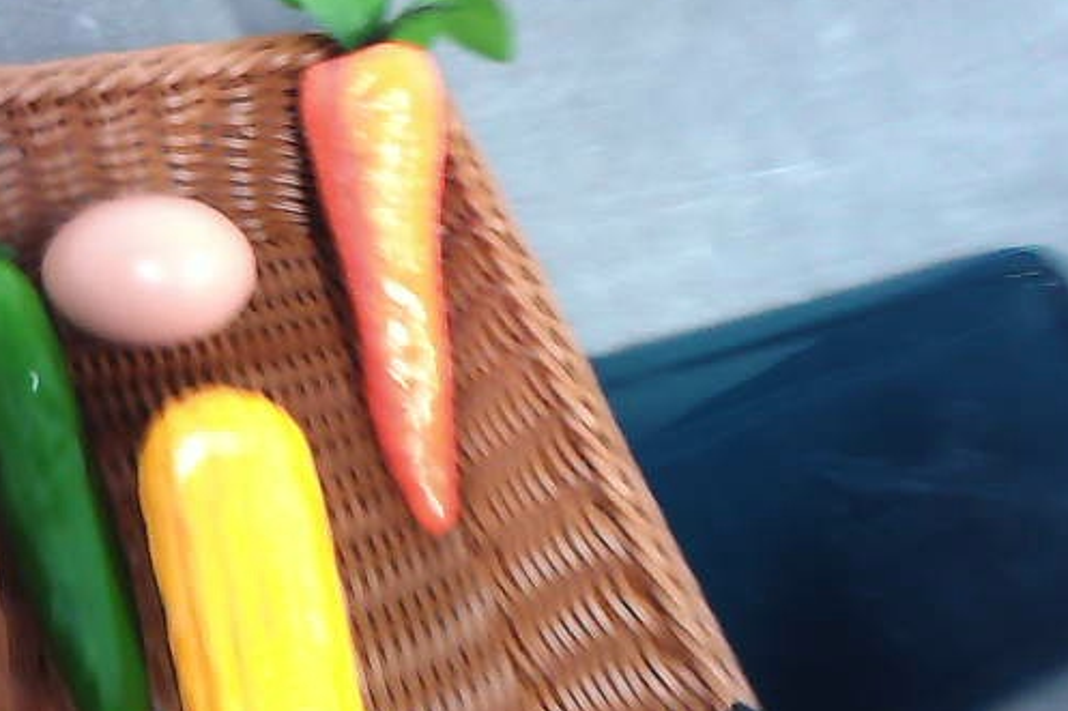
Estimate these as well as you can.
[request] Suppose the gripper picks items starting from the bottom of the frame and working up. Which of the green vegetable located at x=39, y=490 or the corn located at x=258, y=641 does it pick second?
[reply] the green vegetable
[request] Which side of the carrot located at x=387, y=243 would I tap, left or right as seen in the image, to move it farther from the green vegetable located at x=39, y=490?
[reply] left
[request] If a robot misplaced the corn located at x=258, y=641 onto the green vegetable located at x=39, y=490's location, which direction in the image fixes it, right or left?
[reply] right
